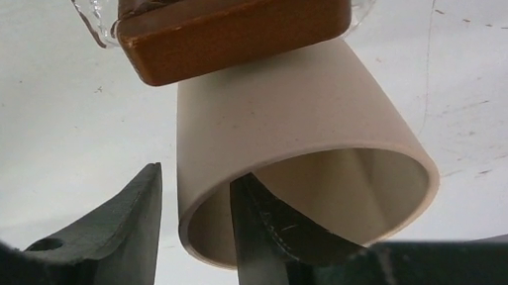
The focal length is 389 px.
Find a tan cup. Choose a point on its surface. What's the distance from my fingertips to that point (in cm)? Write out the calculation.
Where the fingertips would meet: pixel (195, 167), depth ≈ 14.9 cm
Tan cup: pixel (294, 121), depth ≈ 9.9 cm
Forward = object depth − fingertip depth = 9.9 − 14.9 = -5.0 cm
Right of the fingertips ≈ 2.6 cm
Down from the fingertips ≈ -1.7 cm
Distance = √(forward² + right² + down²) = √((-5.0)² + 2.6² + (-1.7)²) = 5.9 cm
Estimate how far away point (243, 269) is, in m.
0.107
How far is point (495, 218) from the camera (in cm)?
40.3
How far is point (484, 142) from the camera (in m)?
0.292
